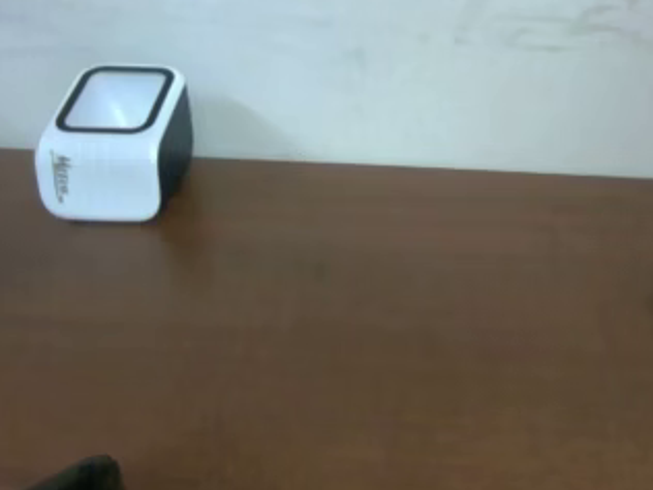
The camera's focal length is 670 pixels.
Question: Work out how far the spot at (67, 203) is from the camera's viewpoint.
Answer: Around 54.2 centimetres.

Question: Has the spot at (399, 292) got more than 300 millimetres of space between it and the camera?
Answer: yes

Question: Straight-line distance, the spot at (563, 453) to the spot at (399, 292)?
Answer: The distance is about 16.4 centimetres.

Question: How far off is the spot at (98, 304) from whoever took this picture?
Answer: The depth is 44.8 centimetres.

